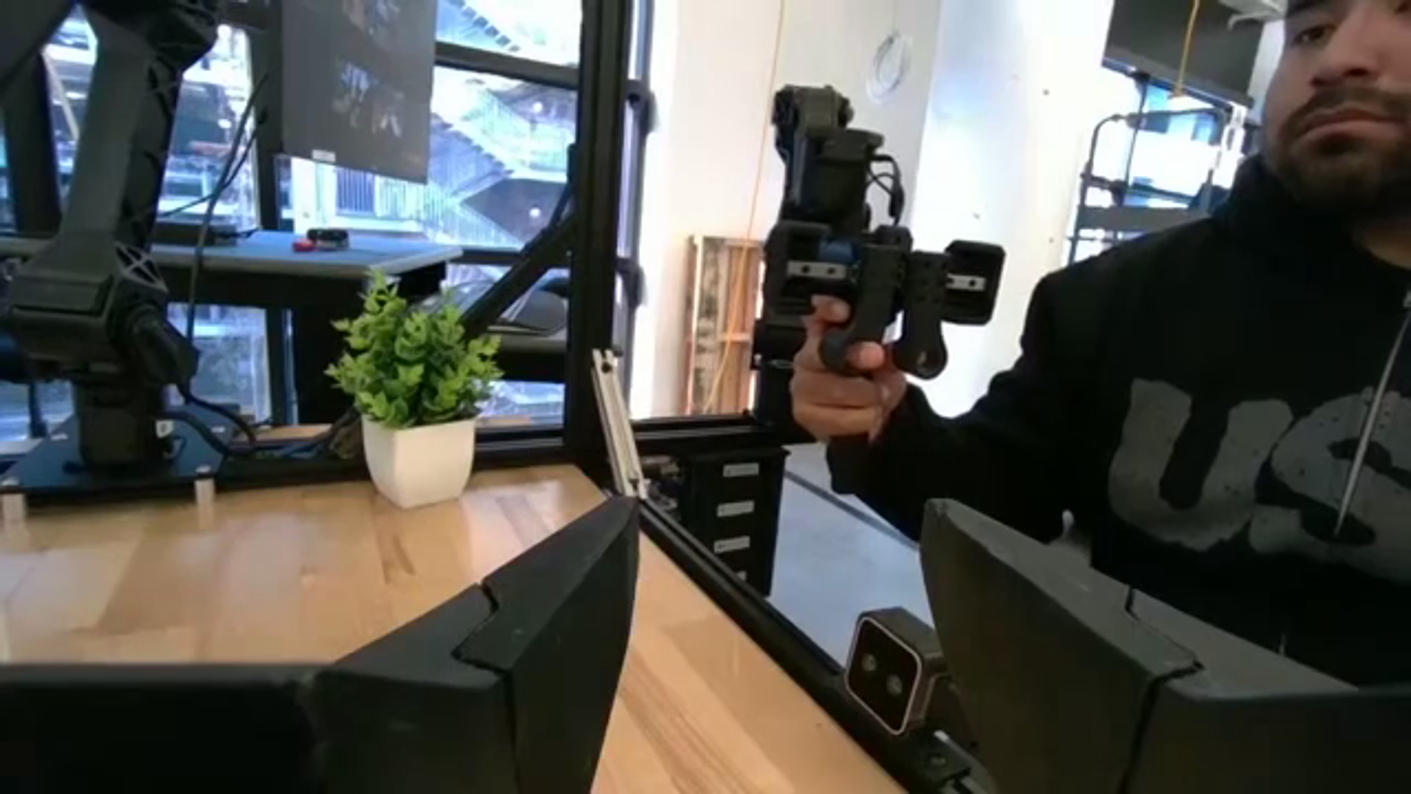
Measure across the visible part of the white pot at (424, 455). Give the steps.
Physical size ≈ 8.0 cm
Opposite edges: (366, 462), (469, 464)
Apparent size = √((469 - 366)² + (464 - 462)²) = 103 px
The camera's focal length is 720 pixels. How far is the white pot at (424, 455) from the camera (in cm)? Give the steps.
Distance = focal length · physical size / apparent size = 720 · 8.0 / 103 = 55.9 cm
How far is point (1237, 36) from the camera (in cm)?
393.2
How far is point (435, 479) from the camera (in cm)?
56.6
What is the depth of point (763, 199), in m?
3.35
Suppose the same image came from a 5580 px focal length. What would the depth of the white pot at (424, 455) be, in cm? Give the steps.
Distance = focal length · physical size / apparent size = 5580 · 8.0 / 103 = 433.4 cm
